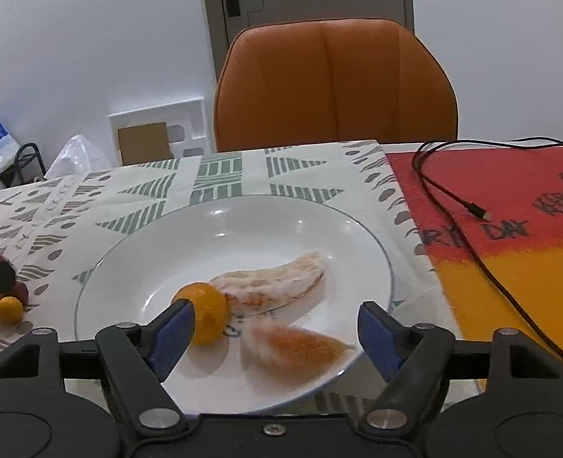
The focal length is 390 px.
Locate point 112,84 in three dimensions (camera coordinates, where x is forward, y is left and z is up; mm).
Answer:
(1583, 782, 662)

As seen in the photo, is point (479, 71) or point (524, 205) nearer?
point (524, 205)

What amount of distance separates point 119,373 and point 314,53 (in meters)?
0.757

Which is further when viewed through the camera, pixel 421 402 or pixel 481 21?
pixel 481 21

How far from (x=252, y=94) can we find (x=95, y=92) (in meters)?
1.291

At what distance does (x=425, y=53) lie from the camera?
2.254 ft

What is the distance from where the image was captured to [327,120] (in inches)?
29.85

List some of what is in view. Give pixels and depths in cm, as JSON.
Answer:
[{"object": "plate", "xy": [356, 244], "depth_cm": 27.1}, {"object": "red mat", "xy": [538, 203], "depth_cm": 35.2}, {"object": "peeled citrus wedge", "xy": [294, 347], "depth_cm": 21.0}, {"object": "small orange", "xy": [206, 313], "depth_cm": 22.7}]

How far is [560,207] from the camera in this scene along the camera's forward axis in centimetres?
34.0

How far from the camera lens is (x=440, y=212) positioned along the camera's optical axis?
0.357m

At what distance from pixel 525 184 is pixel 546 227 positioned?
0.299 ft

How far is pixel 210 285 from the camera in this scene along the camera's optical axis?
240mm

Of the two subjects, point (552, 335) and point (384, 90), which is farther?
point (384, 90)

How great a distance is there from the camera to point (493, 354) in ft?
0.248

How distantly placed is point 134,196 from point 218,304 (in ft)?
0.848

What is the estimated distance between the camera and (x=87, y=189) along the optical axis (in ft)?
1.569

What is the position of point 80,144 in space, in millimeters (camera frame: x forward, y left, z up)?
(1563, 912, 380)

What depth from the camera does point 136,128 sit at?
165.6 cm
